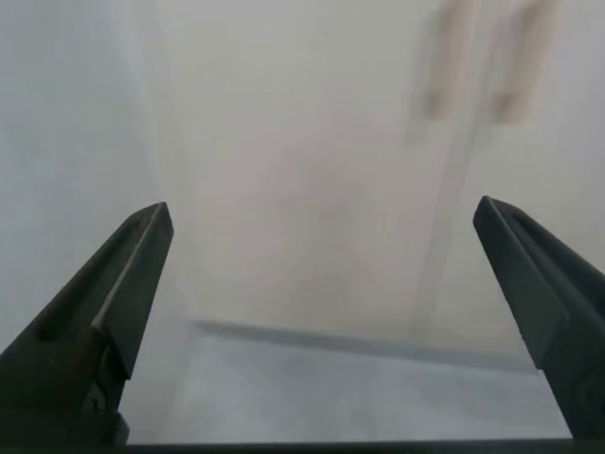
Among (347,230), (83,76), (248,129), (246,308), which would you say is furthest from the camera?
(246,308)

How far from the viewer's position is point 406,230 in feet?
1.938

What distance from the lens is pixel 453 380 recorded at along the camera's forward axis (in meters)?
0.788

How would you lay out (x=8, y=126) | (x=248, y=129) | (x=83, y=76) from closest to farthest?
(x=8, y=126) → (x=83, y=76) → (x=248, y=129)

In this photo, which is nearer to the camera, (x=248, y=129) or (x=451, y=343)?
(x=248, y=129)

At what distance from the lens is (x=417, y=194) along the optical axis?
1.817 ft

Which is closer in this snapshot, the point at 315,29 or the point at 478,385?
the point at 315,29

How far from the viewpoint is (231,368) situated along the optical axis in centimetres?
79.8

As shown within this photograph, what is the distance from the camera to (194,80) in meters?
0.489

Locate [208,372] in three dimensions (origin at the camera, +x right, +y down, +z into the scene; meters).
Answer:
(-0.182, 0.282, 0.789)

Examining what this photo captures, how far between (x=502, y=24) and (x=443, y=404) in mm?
632

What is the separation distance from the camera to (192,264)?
66.5 centimetres

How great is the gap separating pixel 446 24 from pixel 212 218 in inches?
15.34

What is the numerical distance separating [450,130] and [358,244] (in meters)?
0.205

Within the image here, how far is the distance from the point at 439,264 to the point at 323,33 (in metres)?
0.368

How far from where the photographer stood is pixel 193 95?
1.644 feet

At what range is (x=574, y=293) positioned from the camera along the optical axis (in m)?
0.095

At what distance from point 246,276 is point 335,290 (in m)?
0.148

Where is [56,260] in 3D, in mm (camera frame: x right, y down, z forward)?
(-242, 33, 397)

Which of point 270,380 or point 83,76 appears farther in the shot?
point 270,380

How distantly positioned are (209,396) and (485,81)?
673 mm

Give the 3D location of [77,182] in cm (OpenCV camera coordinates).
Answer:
(-23.1, -4.6, 41.7)

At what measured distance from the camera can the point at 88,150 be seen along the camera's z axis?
426 millimetres
